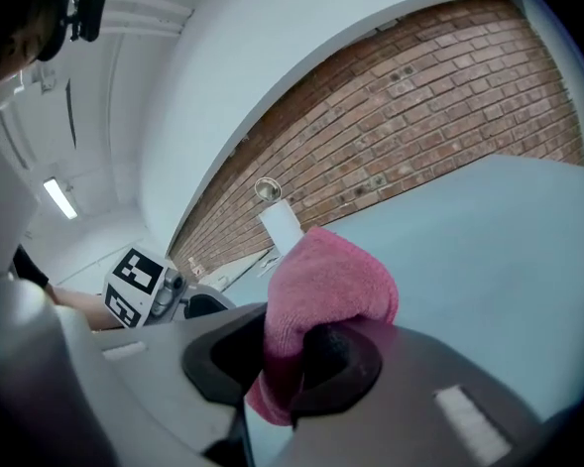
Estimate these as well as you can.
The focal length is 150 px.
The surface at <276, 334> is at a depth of 7.5 centimetres.
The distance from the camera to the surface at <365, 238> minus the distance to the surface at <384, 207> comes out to -13.2 centimetres.
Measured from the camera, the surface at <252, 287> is 50.5 centimetres away.
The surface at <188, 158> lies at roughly 92.4 centimetres from the camera.
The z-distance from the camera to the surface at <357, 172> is 60.0 centimetres.
